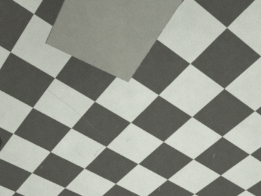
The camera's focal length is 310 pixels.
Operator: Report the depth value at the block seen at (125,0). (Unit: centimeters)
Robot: 14 cm
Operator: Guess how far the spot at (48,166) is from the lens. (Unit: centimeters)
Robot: 29 cm
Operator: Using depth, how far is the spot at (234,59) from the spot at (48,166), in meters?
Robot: 0.19 m
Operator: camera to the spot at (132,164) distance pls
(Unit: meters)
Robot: 0.28 m
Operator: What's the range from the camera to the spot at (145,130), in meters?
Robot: 0.26 m
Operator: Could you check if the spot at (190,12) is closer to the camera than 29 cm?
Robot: Yes
